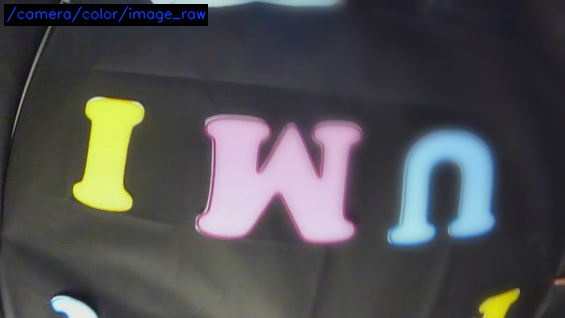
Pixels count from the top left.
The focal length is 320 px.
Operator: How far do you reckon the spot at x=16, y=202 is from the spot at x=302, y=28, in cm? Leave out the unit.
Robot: 90.2
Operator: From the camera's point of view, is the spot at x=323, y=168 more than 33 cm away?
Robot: Yes
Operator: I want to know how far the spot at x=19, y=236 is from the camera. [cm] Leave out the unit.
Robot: 62.5
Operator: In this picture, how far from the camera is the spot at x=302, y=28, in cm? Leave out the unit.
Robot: 68.0
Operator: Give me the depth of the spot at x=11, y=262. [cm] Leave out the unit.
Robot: 61.6
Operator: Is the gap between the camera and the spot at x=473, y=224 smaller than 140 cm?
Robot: Yes
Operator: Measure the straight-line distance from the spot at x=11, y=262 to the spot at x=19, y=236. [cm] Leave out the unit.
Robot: 11.8
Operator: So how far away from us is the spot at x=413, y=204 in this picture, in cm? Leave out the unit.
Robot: 71.3
